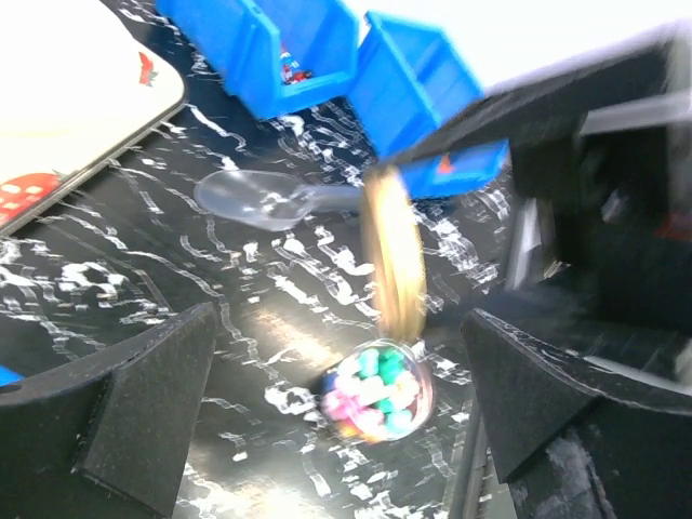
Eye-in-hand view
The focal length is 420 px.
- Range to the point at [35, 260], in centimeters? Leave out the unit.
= 32.5
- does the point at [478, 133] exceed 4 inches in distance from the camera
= yes
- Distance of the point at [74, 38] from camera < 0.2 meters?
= no
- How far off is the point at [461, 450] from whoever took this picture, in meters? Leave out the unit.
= 0.432
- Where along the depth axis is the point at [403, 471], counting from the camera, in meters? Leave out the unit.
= 0.390
